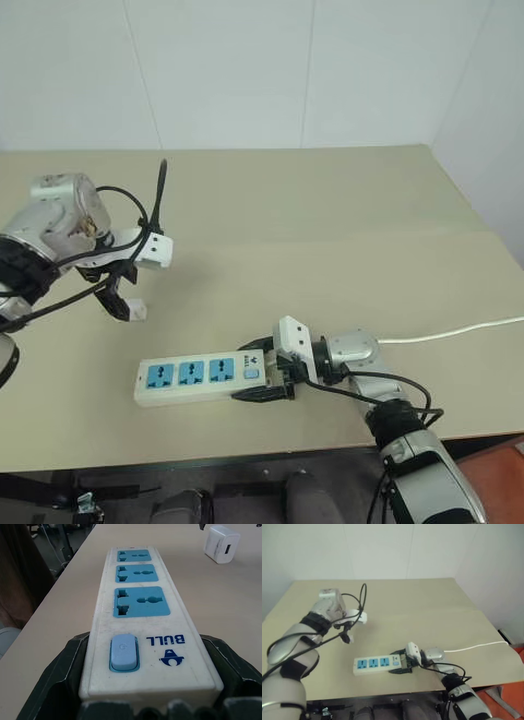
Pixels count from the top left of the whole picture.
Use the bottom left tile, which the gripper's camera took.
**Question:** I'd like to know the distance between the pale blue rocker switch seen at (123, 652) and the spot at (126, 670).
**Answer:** 0.7 cm

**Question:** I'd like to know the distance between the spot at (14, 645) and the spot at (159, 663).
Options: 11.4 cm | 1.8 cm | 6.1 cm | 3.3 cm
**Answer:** 11.4 cm

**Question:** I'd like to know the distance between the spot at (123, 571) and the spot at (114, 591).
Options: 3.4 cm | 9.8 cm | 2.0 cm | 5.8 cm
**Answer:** 3.4 cm

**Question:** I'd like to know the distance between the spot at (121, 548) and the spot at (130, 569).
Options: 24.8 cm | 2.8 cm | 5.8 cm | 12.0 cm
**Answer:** 5.8 cm

